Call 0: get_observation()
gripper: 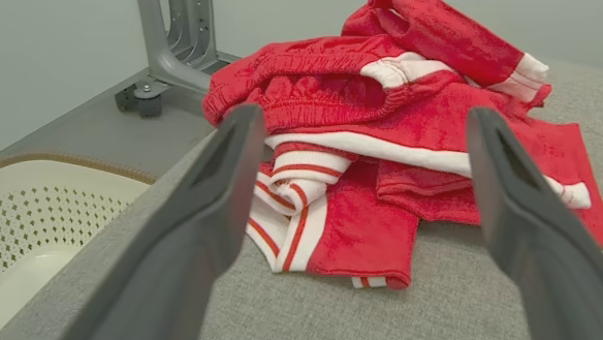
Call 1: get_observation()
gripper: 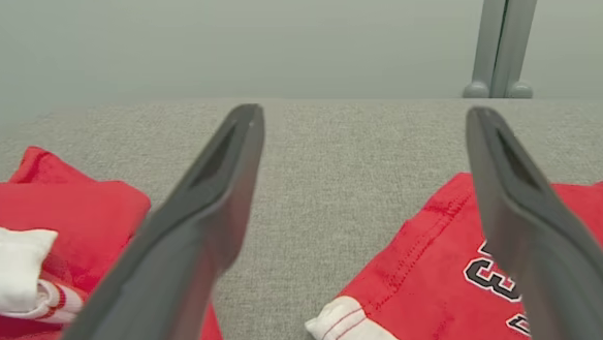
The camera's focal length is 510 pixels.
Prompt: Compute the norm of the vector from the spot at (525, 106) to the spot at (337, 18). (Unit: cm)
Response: 33.7

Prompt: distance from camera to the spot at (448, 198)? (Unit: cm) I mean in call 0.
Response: 26.6

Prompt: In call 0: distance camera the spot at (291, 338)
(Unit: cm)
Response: 24.1

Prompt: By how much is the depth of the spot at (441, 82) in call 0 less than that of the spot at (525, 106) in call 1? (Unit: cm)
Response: 16.7

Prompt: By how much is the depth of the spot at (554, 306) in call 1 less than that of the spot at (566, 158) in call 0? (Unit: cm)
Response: 19.6

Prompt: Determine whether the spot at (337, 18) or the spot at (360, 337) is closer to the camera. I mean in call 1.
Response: spot at (360, 337)

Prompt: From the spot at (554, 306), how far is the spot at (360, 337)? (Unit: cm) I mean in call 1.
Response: 18.7

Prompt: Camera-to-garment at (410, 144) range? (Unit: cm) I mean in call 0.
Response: 25.9

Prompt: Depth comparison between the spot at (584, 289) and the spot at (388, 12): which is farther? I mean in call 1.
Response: spot at (388, 12)

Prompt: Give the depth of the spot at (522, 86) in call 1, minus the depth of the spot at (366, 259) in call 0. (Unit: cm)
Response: 48.4

